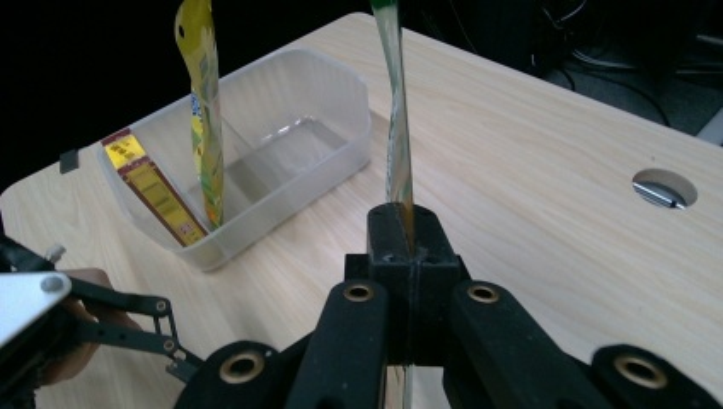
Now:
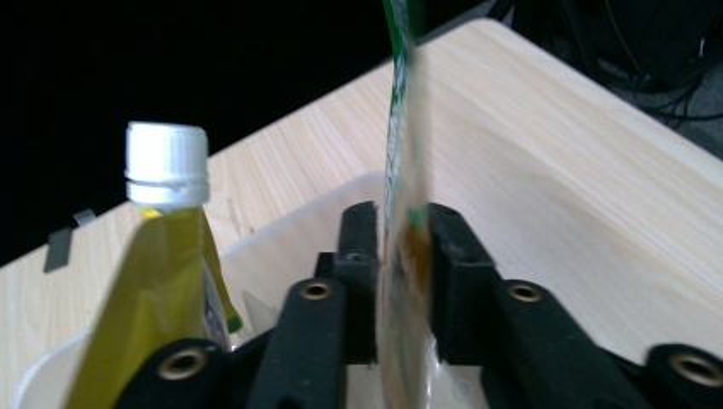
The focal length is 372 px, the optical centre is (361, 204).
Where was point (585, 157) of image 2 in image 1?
[413, 63]
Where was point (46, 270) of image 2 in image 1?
[62, 172]
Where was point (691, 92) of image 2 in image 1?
hidden
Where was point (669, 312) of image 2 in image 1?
[452, 113]
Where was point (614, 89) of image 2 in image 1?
hidden
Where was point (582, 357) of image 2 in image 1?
on the gripper
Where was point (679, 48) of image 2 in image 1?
[518, 59]
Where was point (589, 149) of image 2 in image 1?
[415, 60]
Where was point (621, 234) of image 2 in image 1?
[431, 89]
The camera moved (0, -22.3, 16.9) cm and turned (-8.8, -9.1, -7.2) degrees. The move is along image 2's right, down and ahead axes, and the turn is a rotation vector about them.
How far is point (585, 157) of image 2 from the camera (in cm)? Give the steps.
Match in image 1: (413, 63)
Lens distortion: small
Without the rotation = (413, 63) rotated by (8.8, 9.1, 7.2) degrees = (505, -2)
Shift in y = -2 - 157 = -159 px
Pixels from centre = -2 - 204 = -206 px
Depth = (focal length * move down - pixels from centre * move ahead) / shift = (372 * (-22.3) - (-206) * 16.9) / (-159) = (-8295.6 - (-3481.4)) / (-159) = -4814.2 / (-159) = 30.3 cm
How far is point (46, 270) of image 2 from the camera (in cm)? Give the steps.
Match in image 1: (62, 172)
Lens distortion: small
Without the rotation = (62, 172) rotated by (8.8, 9.1, 7.2) degrees = (151, 88)
Shift in y = 88 - 270 = -182 px
Pixels from centre = 88 - 204 = -116 px
Depth = (focal length * move down - pixels from centre * move ahead) / shift = (372 * (-22.3) - (-116) * 16.9) / (-182) = (-8295.6 - (-1960.4)) / (-182) = -6335.2 / (-182) = 34.8 cm
